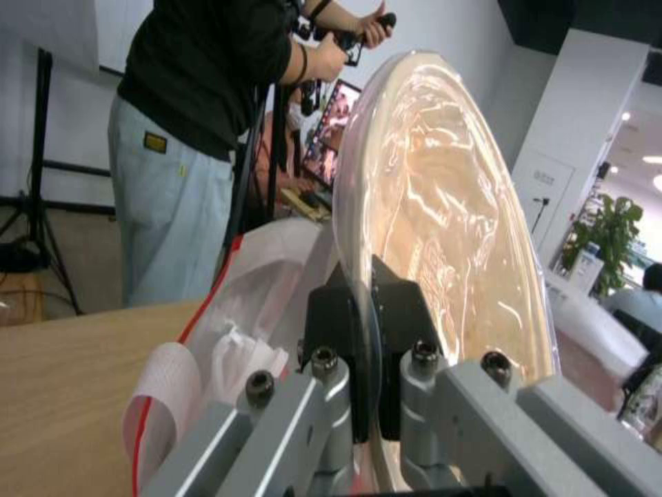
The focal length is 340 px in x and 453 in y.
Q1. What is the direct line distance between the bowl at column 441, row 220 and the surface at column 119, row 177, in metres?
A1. ~0.822 metres.

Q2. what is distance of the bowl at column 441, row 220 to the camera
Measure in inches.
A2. ~8.1 inches.

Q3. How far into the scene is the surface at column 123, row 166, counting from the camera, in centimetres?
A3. ~77.1 centimetres.

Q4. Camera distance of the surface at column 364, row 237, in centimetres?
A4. ~12.6 centimetres.

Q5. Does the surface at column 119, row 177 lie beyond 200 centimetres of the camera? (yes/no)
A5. No.

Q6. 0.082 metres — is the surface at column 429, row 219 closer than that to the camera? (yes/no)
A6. No.

